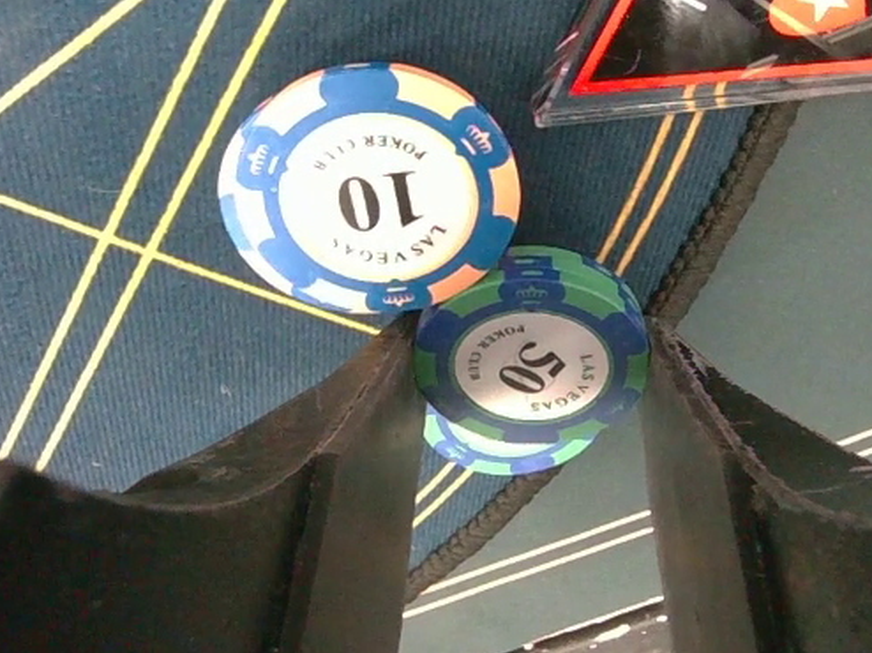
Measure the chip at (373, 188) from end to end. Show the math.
Actual size ≈ 4.2 cm
Edges: (219, 188), (519, 188)
Apparent size = 519 - 219 = 300 px
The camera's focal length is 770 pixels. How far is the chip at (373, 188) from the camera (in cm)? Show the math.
Distance from the camera = focal length * actual size / apparent size = 770 * 4.2 / 300 = 10.8 cm
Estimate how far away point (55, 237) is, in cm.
12.9
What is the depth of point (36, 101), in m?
0.12
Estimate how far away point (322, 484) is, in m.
0.07
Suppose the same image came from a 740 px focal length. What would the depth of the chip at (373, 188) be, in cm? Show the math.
Distance from the camera = focal length * actual size / apparent size = 740 * 4.2 / 300 = 10.4 cm
